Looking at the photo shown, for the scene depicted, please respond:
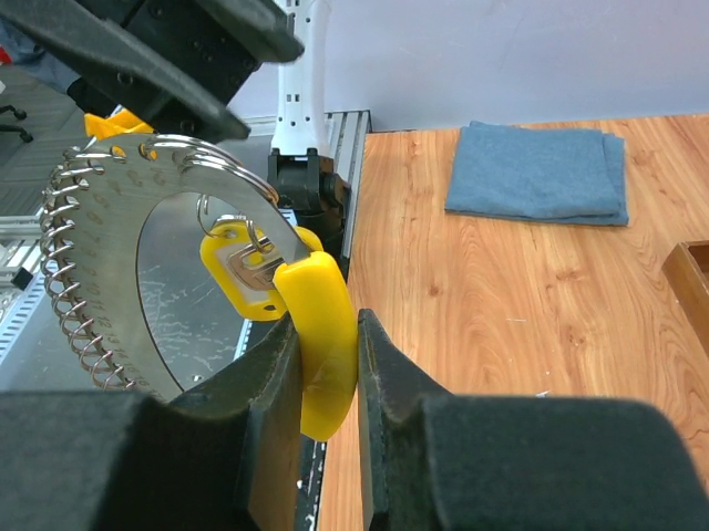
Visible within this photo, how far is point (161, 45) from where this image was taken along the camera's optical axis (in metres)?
0.18

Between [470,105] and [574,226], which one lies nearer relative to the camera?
[574,226]

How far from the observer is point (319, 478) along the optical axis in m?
0.10

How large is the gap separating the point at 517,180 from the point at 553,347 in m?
0.26

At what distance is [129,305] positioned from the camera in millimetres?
130

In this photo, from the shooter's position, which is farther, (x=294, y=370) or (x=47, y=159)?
(x=47, y=159)

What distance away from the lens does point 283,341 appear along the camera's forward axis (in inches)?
4.28

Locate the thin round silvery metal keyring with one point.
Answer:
[222,156]

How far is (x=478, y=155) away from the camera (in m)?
0.68

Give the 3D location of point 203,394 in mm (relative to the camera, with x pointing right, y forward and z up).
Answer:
(-26, 75, -23)

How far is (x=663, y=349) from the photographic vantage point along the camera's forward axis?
467mm

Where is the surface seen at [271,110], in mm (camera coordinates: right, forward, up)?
(-155, 841, 299)

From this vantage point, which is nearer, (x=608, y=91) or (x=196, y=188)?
(x=196, y=188)

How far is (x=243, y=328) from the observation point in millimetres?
561

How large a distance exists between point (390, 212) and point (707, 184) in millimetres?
446

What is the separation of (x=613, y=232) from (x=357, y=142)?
1.415 feet

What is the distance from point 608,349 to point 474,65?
0.51 m

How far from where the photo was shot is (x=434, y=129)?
0.83 metres
